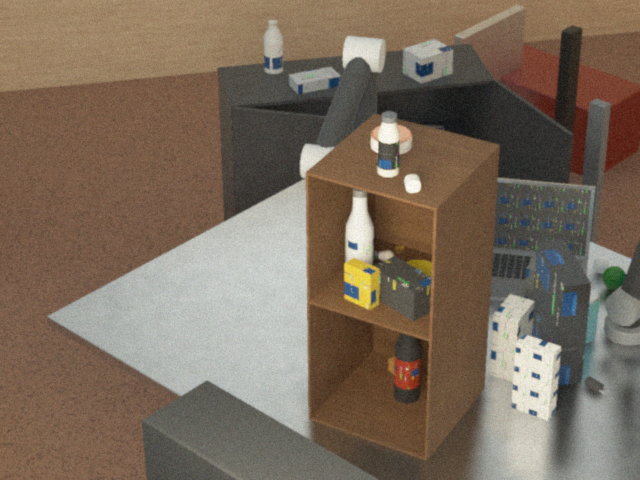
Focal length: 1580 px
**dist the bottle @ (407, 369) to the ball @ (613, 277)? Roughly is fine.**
~2 ft.

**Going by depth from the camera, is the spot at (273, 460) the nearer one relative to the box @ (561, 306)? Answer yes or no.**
Yes.

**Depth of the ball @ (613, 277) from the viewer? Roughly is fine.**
~13 ft.

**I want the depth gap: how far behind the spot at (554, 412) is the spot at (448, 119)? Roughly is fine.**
~6 ft.

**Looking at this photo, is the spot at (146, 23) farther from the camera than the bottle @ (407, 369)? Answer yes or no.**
Yes.

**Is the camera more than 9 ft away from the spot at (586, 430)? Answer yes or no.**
Yes.

